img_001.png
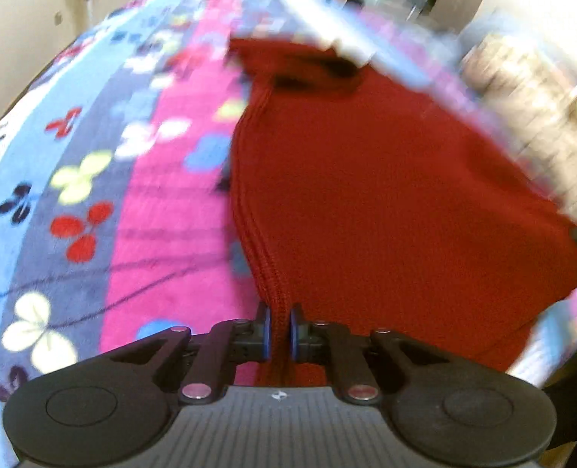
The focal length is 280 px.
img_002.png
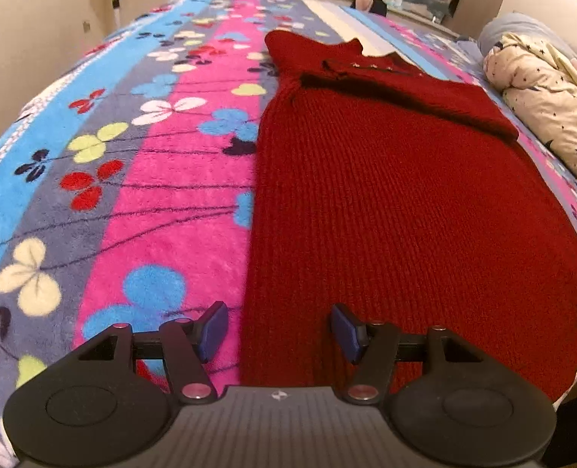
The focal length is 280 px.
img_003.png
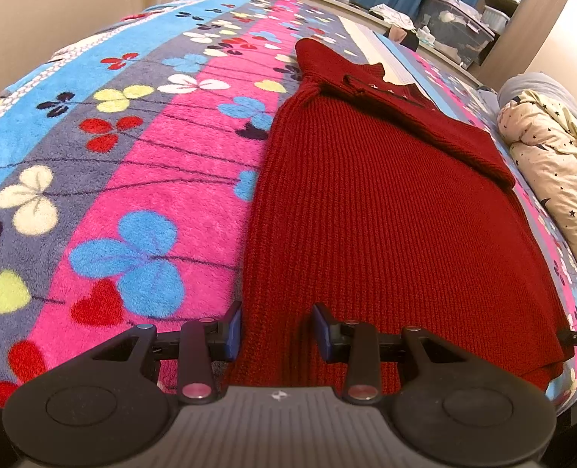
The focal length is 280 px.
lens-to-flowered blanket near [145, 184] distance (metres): 0.189
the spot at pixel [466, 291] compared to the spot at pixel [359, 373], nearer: spot at pixel [359, 373]
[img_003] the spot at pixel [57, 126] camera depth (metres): 0.188
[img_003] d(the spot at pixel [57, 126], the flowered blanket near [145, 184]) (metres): 0.134
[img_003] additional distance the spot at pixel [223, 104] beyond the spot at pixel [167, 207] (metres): 0.097
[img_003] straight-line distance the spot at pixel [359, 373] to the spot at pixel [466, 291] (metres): 0.209
